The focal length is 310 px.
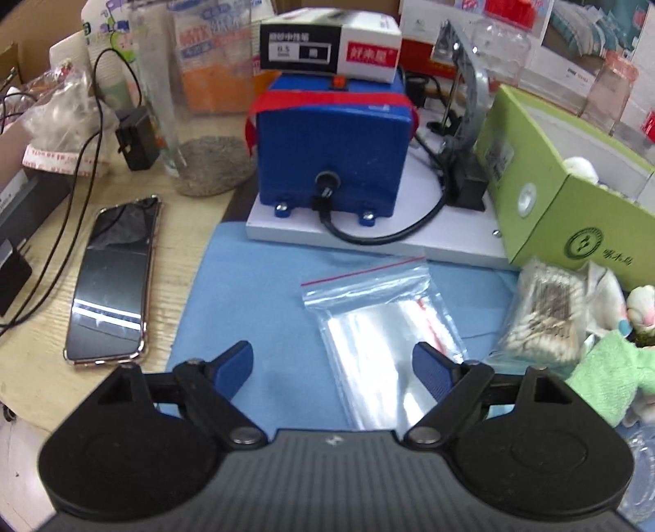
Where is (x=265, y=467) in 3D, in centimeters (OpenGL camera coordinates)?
(-1.4, -3.7, -4.9)

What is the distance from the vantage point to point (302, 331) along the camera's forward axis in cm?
17.6

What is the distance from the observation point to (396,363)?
6.62 inches

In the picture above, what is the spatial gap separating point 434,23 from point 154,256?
1.306 feet

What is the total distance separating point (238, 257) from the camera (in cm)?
20.2

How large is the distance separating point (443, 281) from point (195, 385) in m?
0.17

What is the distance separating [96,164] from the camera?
21.6 cm

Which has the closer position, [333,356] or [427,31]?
[333,356]

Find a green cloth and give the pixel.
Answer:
[610, 373]

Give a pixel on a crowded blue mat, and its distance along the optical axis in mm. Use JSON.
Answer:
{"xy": [254, 295], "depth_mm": 187}

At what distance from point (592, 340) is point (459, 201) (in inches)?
5.72

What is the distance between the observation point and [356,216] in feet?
0.69

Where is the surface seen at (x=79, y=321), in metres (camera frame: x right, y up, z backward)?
(-0.185, -0.035, -0.158)

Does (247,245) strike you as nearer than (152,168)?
Yes

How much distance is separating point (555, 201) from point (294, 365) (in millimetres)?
182

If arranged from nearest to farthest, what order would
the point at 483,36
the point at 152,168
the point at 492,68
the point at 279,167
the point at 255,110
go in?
the point at 255,110, the point at 279,167, the point at 483,36, the point at 492,68, the point at 152,168

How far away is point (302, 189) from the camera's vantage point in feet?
0.65

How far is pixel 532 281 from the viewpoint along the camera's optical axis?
0.17 metres

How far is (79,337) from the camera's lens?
5.99 inches
